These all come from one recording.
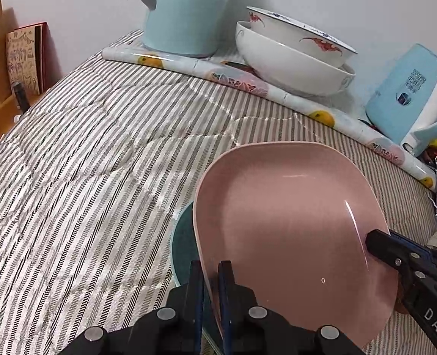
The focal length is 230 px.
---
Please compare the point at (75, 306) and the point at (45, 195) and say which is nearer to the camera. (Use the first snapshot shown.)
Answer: point at (75, 306)
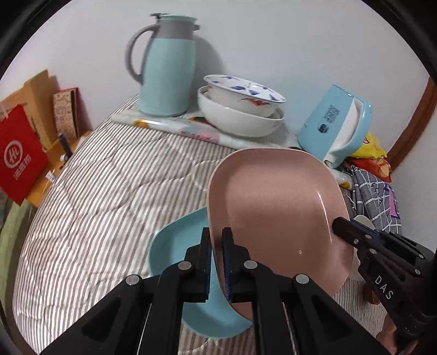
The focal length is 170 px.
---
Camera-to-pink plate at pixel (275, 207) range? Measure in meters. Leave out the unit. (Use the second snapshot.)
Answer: 0.159
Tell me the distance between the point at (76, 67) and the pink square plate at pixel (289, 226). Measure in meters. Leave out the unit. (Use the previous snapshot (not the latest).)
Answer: 0.359
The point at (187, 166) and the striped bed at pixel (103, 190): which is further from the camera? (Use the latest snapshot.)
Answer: point at (187, 166)
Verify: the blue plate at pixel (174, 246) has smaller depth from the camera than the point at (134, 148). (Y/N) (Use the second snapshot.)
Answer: Y
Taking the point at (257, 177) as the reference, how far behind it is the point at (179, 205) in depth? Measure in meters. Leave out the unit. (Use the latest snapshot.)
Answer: 0.075
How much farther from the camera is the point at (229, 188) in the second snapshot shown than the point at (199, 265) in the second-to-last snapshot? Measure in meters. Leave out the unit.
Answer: 0.044
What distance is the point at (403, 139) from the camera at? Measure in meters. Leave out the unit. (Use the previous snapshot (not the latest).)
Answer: 0.306
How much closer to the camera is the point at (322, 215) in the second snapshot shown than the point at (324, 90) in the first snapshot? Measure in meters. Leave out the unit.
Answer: 0.123
